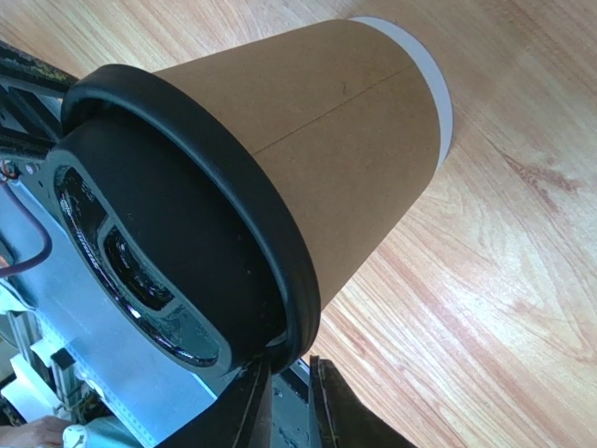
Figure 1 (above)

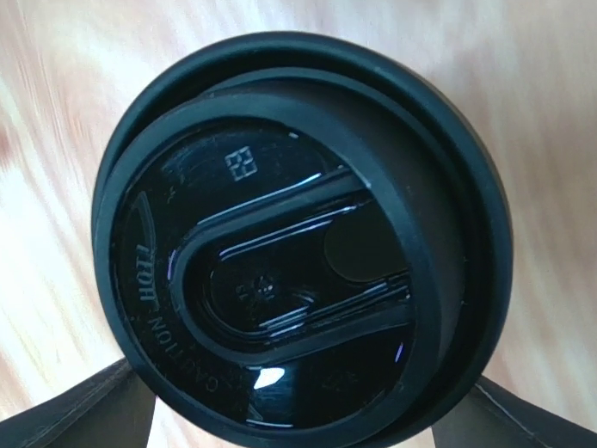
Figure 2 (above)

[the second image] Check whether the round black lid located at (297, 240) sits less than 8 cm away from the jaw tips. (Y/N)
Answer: Y
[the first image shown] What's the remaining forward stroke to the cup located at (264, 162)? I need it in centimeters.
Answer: About 2.1 cm along the axis.
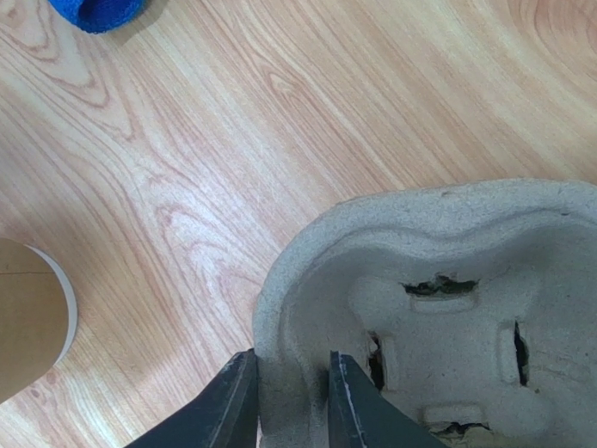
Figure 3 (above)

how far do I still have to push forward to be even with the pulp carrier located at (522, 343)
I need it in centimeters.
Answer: It's 1.7 cm.
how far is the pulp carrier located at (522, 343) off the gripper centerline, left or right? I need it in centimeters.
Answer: 7.2 cm to the right, roughly.
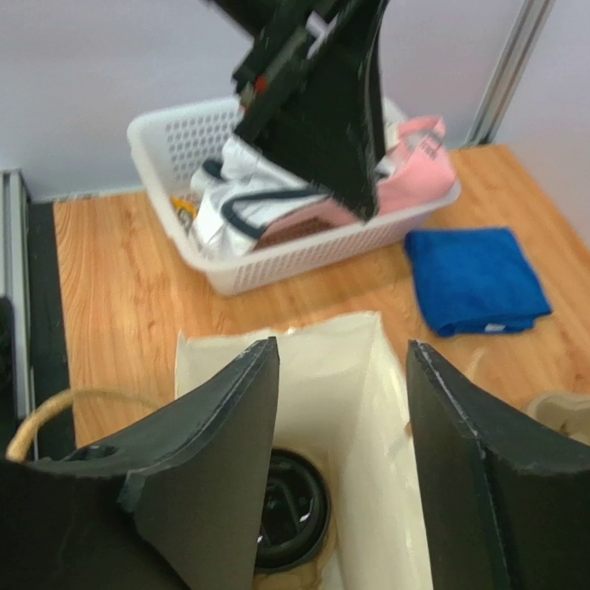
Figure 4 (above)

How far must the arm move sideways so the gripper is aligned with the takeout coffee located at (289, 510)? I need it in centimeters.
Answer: 4.2 cm to the left, more or less.
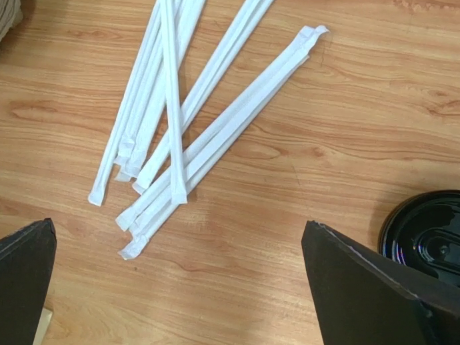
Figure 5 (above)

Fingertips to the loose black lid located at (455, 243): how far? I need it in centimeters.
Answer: About 26.5 cm straight-line.
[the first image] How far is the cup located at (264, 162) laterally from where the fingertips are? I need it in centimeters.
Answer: Just about 0.5 cm to the left.
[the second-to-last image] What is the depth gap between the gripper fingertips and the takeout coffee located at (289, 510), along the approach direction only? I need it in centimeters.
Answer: 4.7 cm in the pointing direction.
